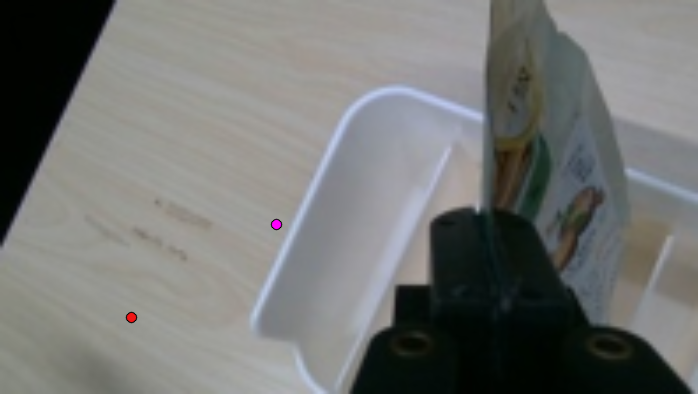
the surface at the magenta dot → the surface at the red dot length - 12cm.
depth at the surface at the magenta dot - 36cm.
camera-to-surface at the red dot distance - 39cm.
